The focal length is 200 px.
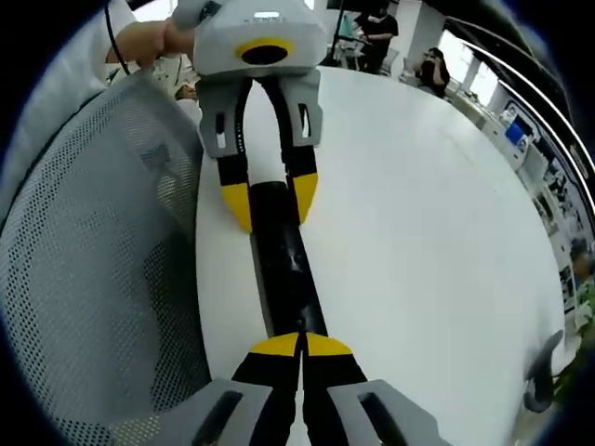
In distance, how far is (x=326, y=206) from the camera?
0.638 feet

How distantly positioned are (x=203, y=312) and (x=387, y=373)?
0.160m

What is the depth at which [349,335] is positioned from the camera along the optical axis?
0.450 ft

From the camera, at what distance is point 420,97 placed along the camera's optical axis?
1.716 feet

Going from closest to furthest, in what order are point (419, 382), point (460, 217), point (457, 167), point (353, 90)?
point (419, 382) < point (460, 217) < point (457, 167) < point (353, 90)

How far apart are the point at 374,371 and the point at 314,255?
0.372ft

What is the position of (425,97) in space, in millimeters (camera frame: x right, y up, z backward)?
(549, 604, -550)

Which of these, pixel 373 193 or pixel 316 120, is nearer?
pixel 316 120

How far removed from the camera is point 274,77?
10.5 centimetres

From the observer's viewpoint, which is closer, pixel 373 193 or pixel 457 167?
pixel 373 193

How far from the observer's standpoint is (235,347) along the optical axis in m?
0.126

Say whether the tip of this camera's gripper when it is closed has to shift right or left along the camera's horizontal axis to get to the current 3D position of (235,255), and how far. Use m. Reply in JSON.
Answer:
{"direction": "left", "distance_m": 0.065}

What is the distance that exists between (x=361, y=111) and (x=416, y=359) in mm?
411

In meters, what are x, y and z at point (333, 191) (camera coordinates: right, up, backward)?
(0.037, 0.048, -0.205)

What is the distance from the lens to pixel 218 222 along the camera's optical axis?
17.5cm

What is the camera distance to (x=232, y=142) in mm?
122

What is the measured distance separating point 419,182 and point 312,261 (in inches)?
7.82

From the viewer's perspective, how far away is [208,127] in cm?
11.2

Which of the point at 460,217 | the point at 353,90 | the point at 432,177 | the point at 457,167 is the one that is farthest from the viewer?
the point at 353,90

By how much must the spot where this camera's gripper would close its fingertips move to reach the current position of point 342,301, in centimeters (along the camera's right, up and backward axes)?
(2.5, 0.2, -2.3)

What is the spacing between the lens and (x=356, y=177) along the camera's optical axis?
0.219m

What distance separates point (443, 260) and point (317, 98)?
206 millimetres

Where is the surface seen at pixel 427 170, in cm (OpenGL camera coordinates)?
(20.4, 10.5, -25.0)

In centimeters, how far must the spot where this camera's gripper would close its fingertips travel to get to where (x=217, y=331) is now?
7.7

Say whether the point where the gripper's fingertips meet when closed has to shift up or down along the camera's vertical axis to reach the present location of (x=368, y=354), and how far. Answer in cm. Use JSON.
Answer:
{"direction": "down", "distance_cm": 4.0}

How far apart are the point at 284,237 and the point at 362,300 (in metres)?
0.083

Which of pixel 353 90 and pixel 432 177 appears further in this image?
pixel 353 90
